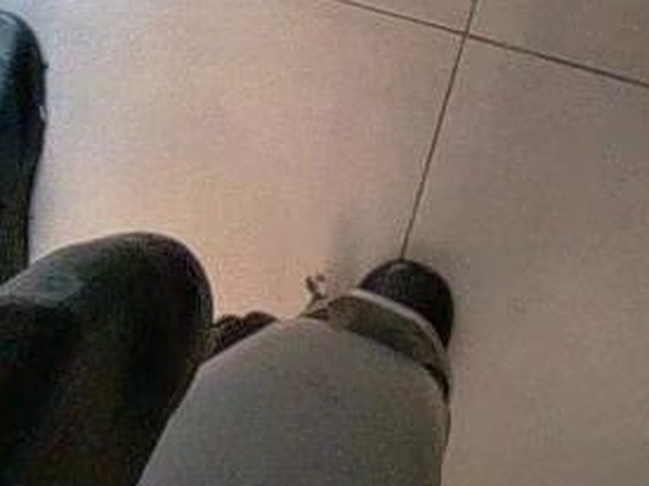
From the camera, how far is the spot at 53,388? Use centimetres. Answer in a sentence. From where the picture was taken, the spot at 53,388 is about 7.2 centimetres away.
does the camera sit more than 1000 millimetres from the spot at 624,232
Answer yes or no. No
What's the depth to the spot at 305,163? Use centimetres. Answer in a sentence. Measured from the camera, the spot at 305,163 is 62.1 centimetres away.
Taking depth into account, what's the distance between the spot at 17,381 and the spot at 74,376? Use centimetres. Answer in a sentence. The distance of the spot at 17,381 from the spot at 74,376 is about 0.5 centimetres.
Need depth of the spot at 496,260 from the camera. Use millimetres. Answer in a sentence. The spot at 496,260 has a depth from the camera of 609 millimetres.
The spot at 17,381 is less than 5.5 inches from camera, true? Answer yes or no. Yes
